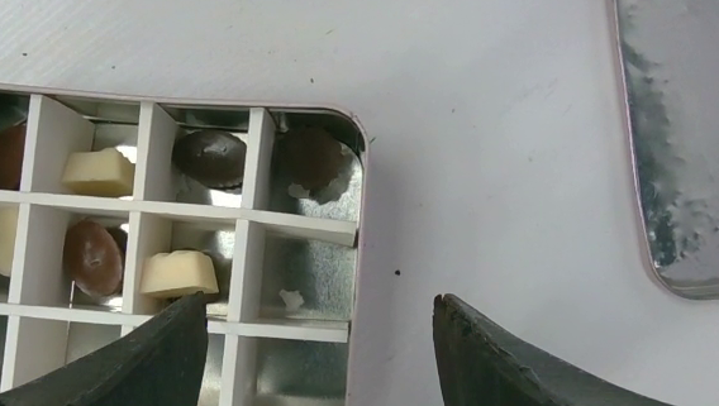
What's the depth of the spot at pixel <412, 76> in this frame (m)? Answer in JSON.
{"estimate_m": 0.278}
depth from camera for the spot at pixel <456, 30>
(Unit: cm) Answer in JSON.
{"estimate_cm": 28.2}
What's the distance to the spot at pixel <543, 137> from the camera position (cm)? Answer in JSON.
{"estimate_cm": 27.6}
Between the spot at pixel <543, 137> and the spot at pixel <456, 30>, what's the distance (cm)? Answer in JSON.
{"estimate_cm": 6.8}
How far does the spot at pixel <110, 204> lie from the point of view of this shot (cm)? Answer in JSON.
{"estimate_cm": 21.2}
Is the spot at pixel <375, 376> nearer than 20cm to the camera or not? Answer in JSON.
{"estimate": false}
